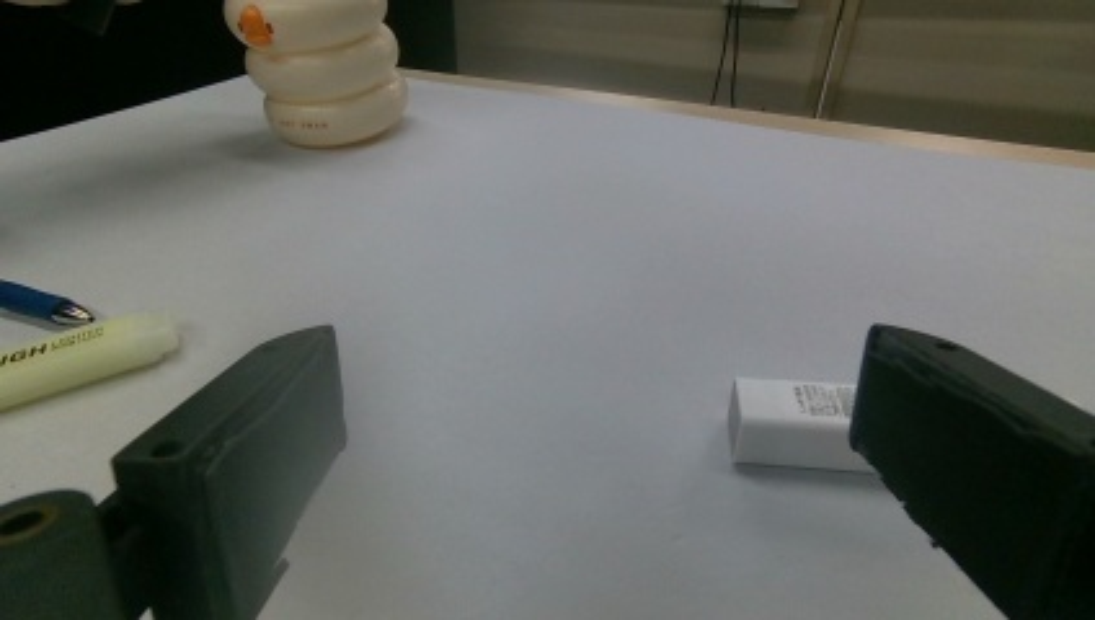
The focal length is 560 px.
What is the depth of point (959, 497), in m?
0.071
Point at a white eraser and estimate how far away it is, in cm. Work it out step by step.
Location: (791, 427)
Edge pixels: (798, 466), (803, 383)
Span in the image = √((803 - 798)² + (466 - 383)²) = 83 px
True span ≈ 2.4 cm
Depth = focal length · true span / span in the image = 560 · 2.4 / 83 = 16.2 cm
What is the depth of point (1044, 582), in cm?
6.1
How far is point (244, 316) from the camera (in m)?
0.237
